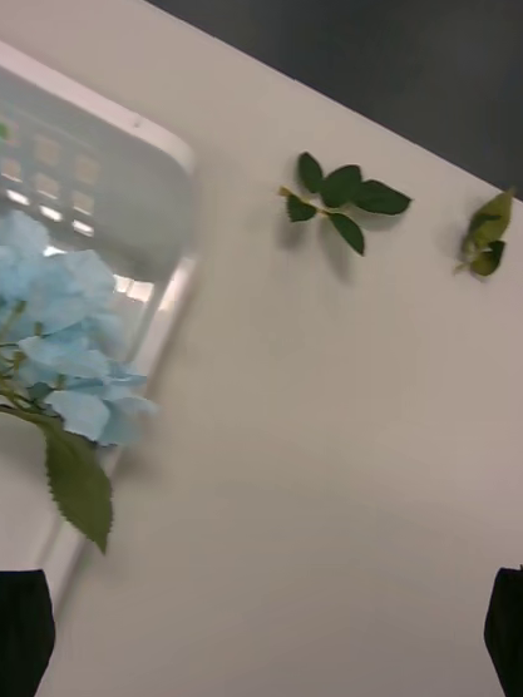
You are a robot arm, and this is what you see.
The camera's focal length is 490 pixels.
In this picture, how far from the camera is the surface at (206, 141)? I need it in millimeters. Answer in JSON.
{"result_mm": 423}
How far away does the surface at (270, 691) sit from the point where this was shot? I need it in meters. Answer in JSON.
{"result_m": 0.352}
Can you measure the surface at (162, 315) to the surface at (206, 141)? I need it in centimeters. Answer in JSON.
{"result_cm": 17.9}
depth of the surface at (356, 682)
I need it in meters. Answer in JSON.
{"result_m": 0.374}
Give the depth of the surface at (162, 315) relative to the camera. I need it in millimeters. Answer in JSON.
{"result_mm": 339}
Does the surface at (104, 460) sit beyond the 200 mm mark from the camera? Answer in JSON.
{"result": true}
